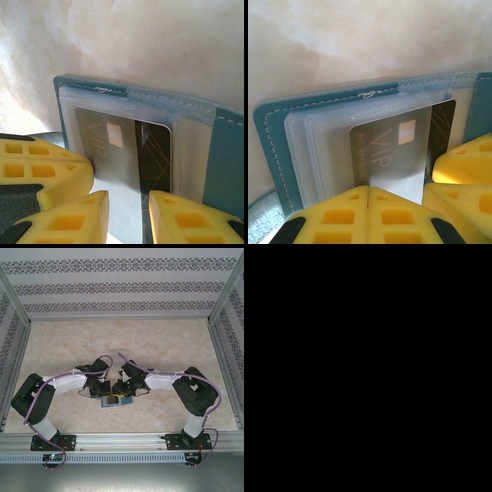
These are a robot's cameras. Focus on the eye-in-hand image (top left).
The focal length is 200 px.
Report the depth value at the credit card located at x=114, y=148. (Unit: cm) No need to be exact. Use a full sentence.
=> The credit card located at x=114, y=148 appears at a camera distance of 10 cm.
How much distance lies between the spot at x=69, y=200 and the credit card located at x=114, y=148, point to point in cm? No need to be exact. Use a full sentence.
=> The segment joining the spot at x=69, y=200 and the credit card located at x=114, y=148 has a length of 3 cm.
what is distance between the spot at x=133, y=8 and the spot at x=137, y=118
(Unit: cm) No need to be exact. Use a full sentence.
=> The actual distance between the spot at x=133, y=8 and the spot at x=137, y=118 is close to 4 cm.
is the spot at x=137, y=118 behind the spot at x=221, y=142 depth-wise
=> yes
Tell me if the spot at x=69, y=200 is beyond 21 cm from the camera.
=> no
